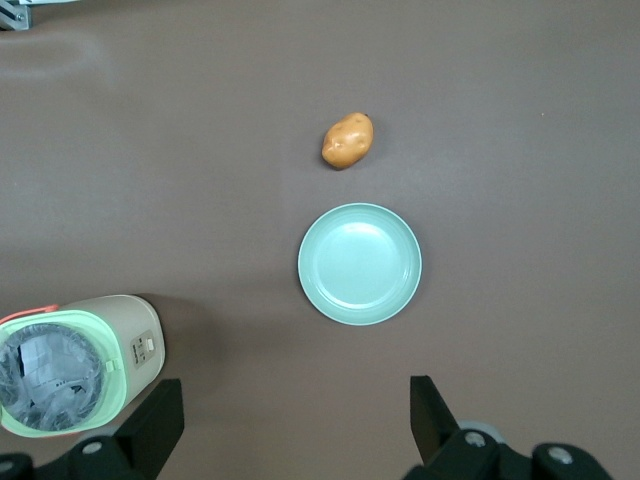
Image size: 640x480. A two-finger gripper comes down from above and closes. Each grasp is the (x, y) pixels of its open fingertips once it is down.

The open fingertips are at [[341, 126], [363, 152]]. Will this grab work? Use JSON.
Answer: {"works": false, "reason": "too_narrow"}

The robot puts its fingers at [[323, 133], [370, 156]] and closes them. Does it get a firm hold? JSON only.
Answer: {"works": true}

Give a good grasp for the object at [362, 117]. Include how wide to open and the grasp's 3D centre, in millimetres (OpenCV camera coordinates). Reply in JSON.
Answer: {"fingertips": [[331, 121], [365, 163]], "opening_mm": 85, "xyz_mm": [38, -155, 608]}

